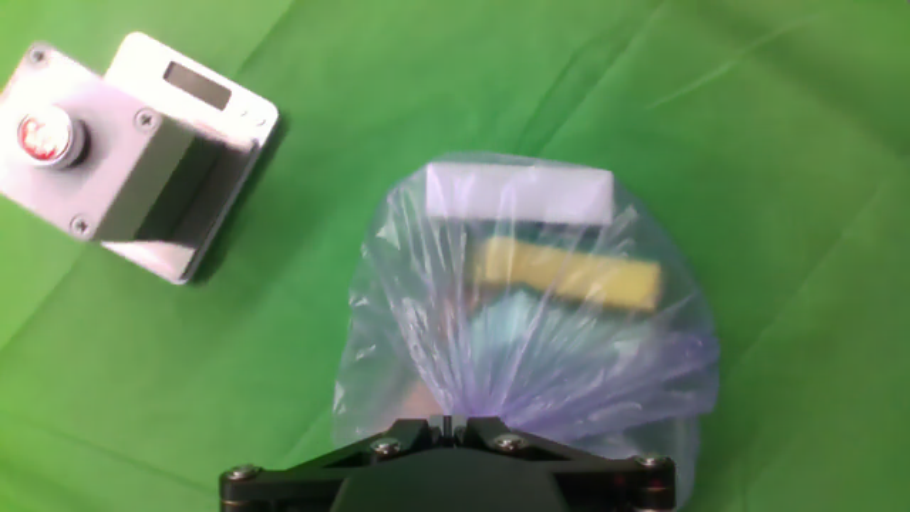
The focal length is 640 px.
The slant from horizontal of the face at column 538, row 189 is 12 deg.
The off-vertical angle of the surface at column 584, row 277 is 69 deg.
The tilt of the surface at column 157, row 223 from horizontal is 88 deg.
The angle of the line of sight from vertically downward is 1 deg.
